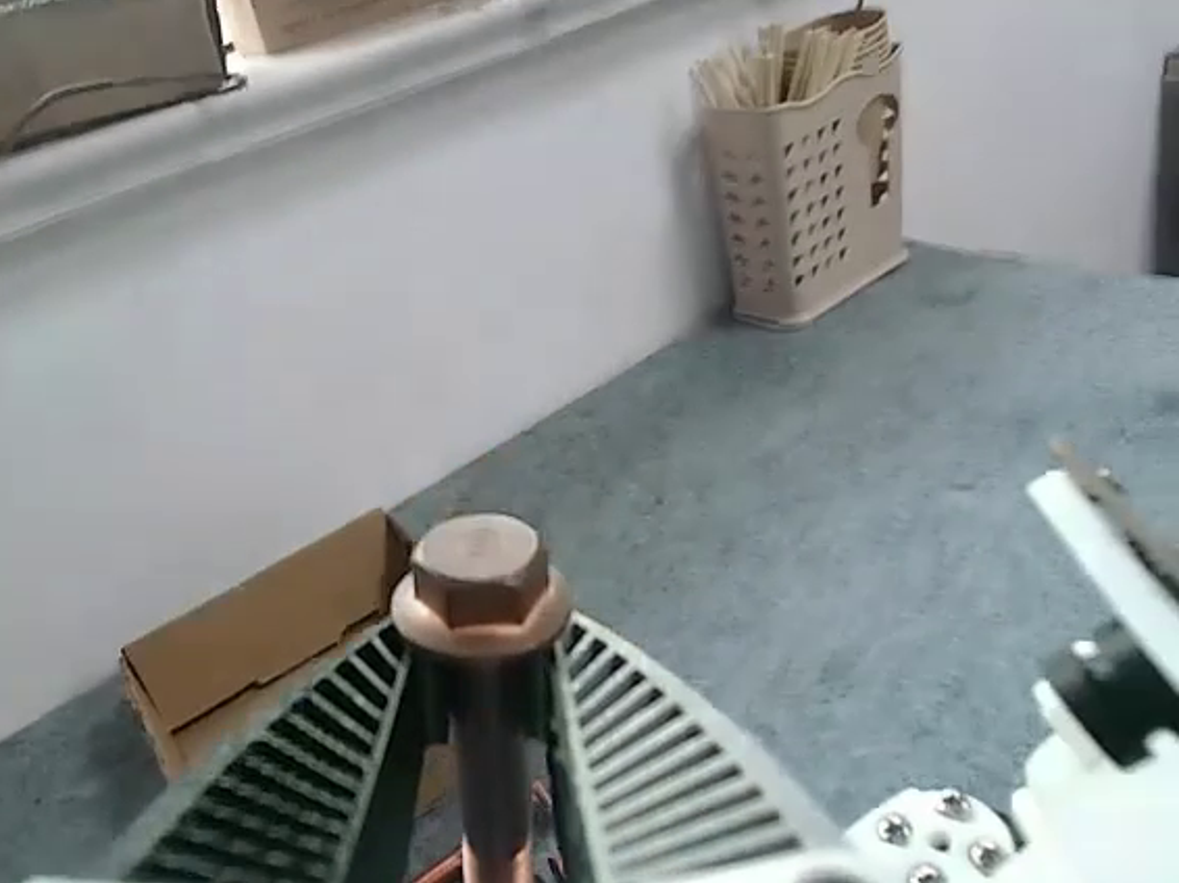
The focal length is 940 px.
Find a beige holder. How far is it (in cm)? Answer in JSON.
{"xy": [807, 173], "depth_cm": 64.4}
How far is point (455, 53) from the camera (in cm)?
51.7
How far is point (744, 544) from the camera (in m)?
0.504
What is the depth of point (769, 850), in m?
0.084
